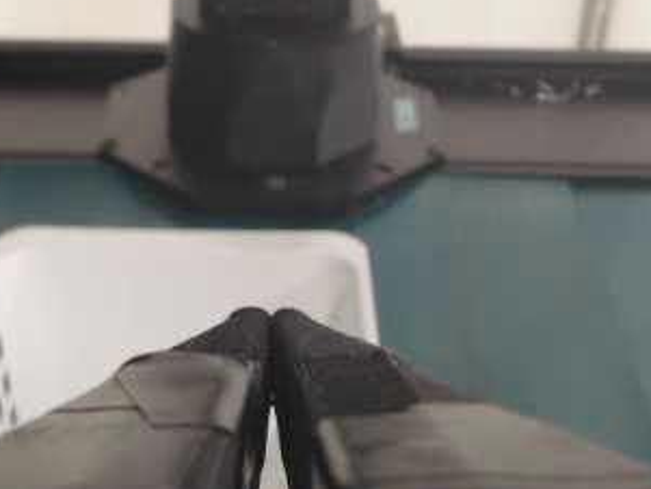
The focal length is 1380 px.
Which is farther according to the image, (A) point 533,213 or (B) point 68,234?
(A) point 533,213

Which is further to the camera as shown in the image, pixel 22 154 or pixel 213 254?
pixel 22 154

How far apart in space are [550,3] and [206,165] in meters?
0.779

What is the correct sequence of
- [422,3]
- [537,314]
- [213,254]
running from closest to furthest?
[213,254] → [537,314] → [422,3]

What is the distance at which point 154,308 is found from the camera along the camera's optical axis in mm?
523

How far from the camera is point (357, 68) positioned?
30.58 inches

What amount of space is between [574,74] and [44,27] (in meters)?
0.763

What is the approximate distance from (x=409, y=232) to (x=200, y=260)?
0.243 m

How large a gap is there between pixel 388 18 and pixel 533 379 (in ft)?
1.136

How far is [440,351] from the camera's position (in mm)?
640

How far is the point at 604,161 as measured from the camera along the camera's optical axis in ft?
2.672

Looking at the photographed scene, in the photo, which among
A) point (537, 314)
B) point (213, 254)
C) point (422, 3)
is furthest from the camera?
point (422, 3)

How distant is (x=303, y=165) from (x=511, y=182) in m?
0.122

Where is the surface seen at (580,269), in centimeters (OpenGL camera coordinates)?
(13.1, -1.3, -71.1)

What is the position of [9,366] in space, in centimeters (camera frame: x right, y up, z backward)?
(-11.6, -4.5, -50.4)

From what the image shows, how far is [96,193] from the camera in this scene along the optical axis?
29.91 inches

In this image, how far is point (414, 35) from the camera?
4.876ft

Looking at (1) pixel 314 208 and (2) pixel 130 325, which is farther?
(1) pixel 314 208

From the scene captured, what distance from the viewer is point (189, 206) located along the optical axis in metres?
0.746

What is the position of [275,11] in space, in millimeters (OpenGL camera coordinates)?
(-27, 128, -761)

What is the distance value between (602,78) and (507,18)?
1.819ft

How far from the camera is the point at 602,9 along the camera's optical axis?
144.9 cm

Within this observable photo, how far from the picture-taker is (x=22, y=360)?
1.692 feet
